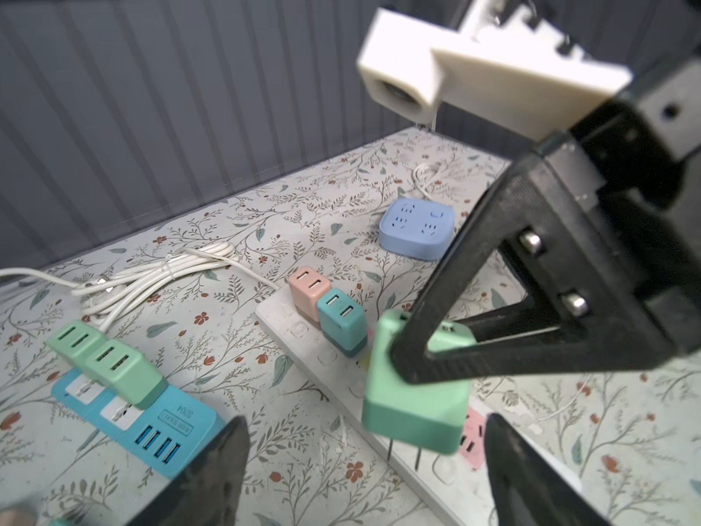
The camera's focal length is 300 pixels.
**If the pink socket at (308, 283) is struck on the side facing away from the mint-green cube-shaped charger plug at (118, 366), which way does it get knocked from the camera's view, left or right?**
Left.

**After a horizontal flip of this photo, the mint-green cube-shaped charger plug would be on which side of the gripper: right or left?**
Right.

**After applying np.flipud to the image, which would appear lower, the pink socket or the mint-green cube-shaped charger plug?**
The pink socket.

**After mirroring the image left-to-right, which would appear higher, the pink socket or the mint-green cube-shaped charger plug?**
The pink socket.

